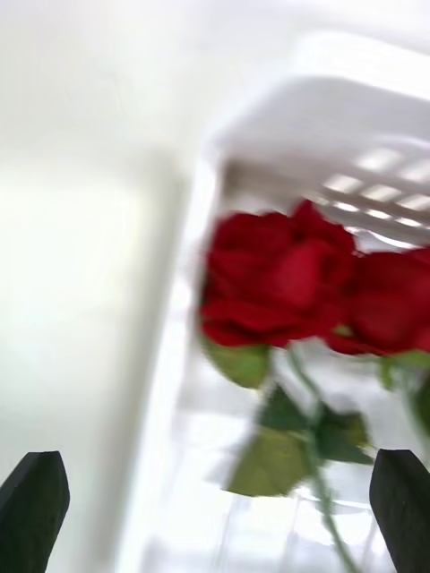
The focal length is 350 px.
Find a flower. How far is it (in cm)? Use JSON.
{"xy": [275, 279], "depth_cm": 16.5}
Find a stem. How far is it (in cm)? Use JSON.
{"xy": [315, 464], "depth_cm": 23.2}
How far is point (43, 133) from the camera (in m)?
0.228
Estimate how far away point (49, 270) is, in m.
0.234
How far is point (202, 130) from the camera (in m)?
0.235
